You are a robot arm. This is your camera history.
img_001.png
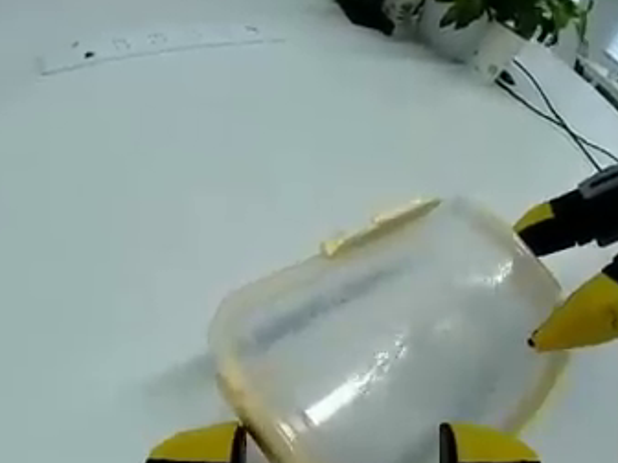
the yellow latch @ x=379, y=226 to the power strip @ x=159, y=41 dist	35 cm
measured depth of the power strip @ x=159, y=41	37 cm
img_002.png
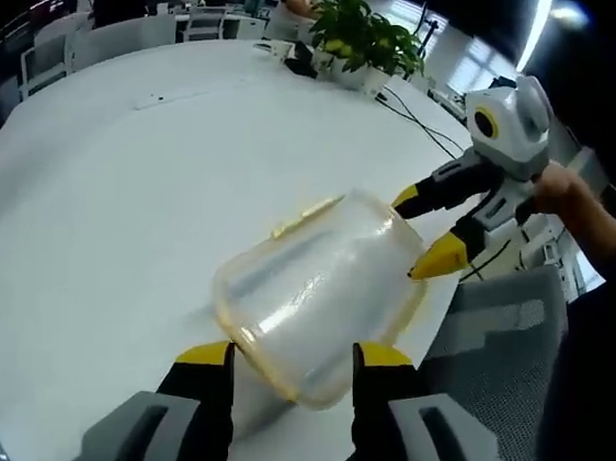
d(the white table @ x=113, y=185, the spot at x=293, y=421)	31 cm
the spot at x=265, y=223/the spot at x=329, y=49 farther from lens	the spot at x=329, y=49
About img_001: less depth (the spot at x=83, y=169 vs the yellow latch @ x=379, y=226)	the yellow latch @ x=379, y=226
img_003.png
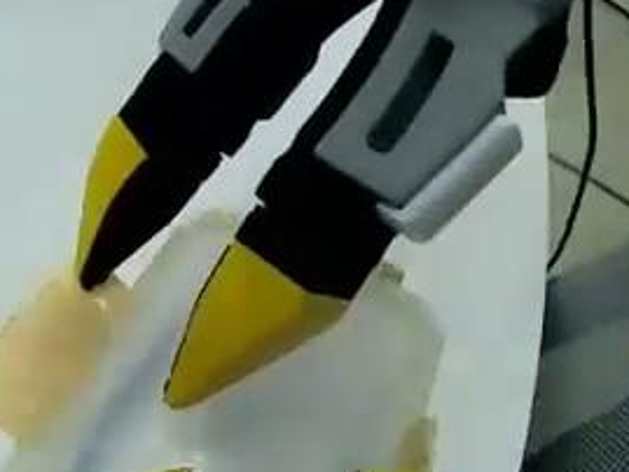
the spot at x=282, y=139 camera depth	33 cm
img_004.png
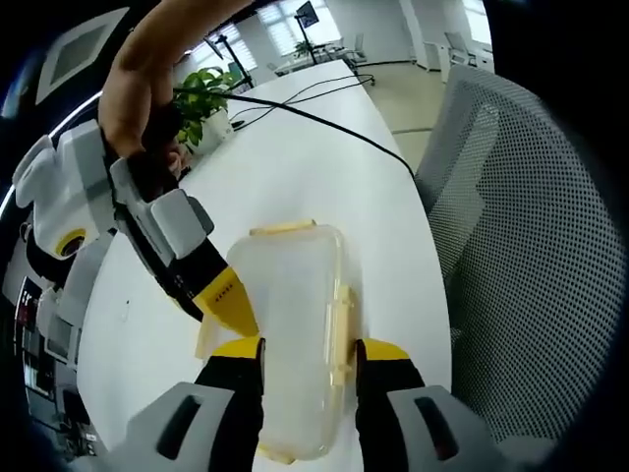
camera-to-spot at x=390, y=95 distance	222 cm
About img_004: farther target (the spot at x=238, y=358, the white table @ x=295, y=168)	the white table @ x=295, y=168
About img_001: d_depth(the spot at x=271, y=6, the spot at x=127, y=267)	32 cm
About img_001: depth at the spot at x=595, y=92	118 cm
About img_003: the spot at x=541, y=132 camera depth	43 cm
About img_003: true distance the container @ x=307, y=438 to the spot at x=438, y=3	18 cm
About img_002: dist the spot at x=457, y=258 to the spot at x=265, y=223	19 cm
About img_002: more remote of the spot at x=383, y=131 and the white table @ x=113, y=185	the spot at x=383, y=131
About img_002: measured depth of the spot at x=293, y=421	14 cm
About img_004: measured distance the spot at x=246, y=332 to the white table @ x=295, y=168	30 cm
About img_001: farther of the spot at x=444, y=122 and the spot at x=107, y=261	the spot at x=444, y=122
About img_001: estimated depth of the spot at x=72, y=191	22 cm
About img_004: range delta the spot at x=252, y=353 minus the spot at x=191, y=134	-42 cm
